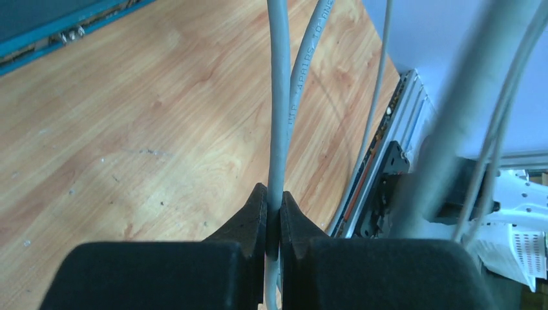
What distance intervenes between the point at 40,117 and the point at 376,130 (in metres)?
0.445

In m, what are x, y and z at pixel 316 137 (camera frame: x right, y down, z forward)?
(0.050, -0.028, 0.376)

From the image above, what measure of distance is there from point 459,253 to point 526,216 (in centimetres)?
41.8

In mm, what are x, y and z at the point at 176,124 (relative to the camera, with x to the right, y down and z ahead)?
(-93, -30, 252)

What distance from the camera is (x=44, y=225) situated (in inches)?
7.31

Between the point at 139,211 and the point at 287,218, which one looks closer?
the point at 287,218

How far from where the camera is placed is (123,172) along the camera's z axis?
22.0cm

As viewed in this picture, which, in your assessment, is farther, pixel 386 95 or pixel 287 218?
pixel 386 95

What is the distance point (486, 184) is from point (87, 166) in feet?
1.412

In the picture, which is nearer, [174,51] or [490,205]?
[174,51]

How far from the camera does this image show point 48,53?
19.4 centimetres

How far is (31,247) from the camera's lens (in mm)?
180

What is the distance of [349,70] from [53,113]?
38.2 centimetres

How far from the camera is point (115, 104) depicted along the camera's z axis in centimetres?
22.1

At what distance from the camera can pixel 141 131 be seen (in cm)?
23.2

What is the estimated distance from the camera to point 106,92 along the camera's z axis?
0.217m

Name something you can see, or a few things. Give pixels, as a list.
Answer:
- grey cable (279, 110)

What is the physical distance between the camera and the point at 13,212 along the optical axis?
0.176m
